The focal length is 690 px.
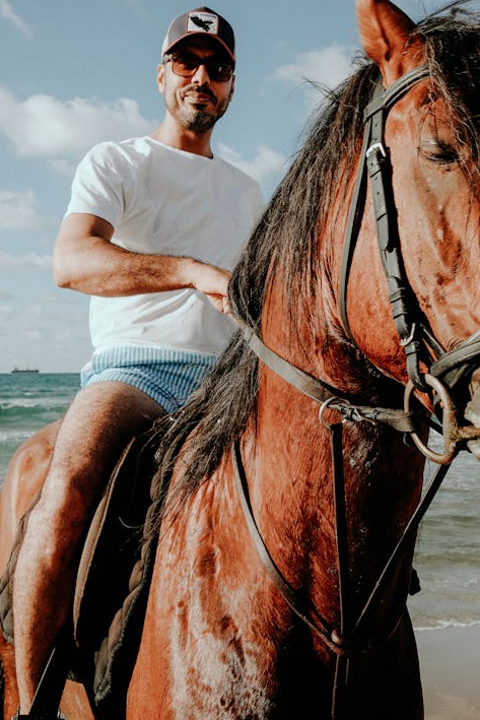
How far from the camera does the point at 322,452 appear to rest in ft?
5.53

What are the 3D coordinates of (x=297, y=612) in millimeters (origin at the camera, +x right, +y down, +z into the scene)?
(144, 618, 1755)

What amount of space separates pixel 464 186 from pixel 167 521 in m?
1.32

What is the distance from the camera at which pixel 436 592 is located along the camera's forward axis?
7.44 m

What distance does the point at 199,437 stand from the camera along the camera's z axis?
2.15 m

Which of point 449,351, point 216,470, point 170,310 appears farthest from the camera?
point 170,310

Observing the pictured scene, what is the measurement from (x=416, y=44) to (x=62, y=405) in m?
32.1

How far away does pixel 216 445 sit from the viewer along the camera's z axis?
81.3 inches

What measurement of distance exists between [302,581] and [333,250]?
83cm

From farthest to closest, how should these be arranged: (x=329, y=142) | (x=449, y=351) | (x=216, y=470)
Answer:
(x=216, y=470), (x=329, y=142), (x=449, y=351)

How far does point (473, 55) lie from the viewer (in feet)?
4.61

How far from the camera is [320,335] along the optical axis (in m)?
1.65

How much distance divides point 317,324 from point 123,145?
1.65 m

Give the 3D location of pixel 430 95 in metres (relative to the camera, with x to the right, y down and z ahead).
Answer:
(0.41, -0.56, 1.41)

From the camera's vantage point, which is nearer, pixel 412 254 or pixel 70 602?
pixel 412 254

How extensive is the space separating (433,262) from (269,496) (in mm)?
777

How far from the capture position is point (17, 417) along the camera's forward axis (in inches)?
1103

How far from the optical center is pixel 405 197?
1.40 meters

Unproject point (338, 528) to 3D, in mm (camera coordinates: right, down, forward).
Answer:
(237, 400, 1687)

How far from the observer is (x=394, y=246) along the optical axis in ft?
4.58

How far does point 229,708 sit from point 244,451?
62cm

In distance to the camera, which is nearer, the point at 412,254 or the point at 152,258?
the point at 412,254

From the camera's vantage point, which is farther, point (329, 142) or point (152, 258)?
point (152, 258)
